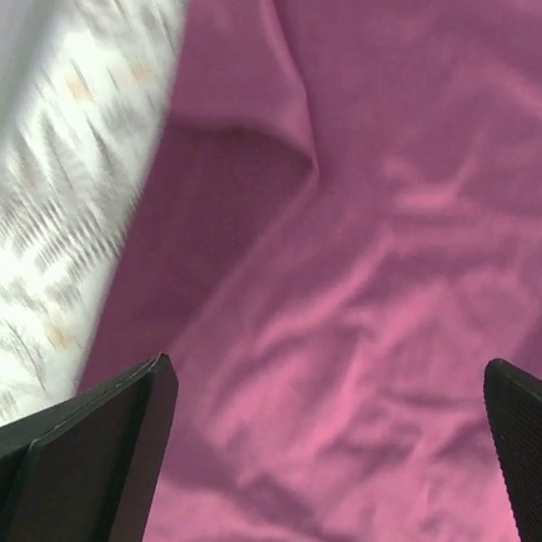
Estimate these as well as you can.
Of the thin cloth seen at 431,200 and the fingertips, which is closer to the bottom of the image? the fingertips
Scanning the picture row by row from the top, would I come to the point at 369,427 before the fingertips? no
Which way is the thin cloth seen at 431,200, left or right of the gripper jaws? right
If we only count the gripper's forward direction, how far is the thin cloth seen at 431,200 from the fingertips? around 19.5 cm
